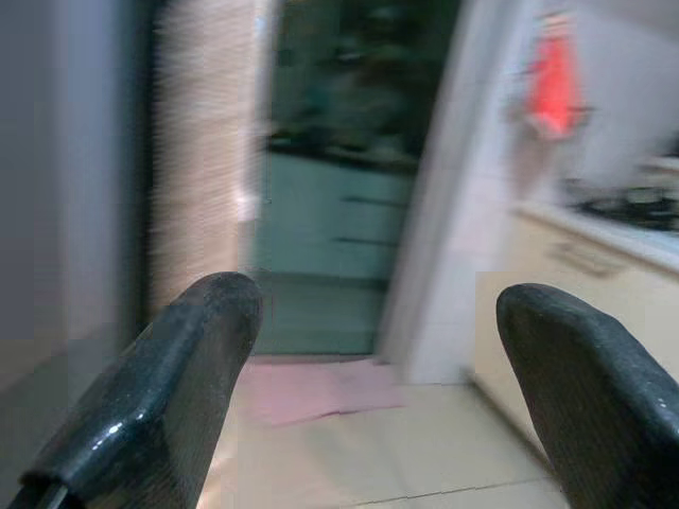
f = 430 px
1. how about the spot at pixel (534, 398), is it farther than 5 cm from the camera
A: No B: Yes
B
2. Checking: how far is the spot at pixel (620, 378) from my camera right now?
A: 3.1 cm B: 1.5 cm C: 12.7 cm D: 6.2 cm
D
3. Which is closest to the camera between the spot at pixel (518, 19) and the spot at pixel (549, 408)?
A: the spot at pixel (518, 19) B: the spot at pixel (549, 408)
B
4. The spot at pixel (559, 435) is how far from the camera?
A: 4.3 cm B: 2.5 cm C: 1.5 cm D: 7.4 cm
D
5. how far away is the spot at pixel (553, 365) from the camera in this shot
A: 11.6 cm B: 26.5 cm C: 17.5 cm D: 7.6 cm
D
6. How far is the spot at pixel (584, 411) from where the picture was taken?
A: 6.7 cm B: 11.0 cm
A
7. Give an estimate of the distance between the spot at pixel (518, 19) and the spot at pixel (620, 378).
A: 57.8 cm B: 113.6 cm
B
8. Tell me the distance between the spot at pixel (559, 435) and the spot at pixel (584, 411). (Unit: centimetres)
0.9 cm
